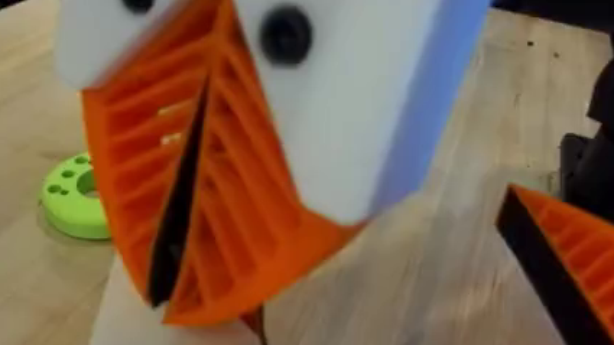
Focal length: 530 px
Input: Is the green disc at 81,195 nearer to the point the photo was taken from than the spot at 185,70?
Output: no
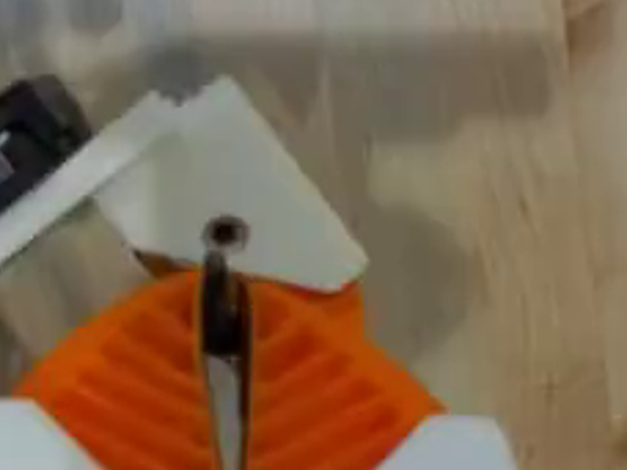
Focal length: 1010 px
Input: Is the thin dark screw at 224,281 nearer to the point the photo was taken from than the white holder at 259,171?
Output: yes
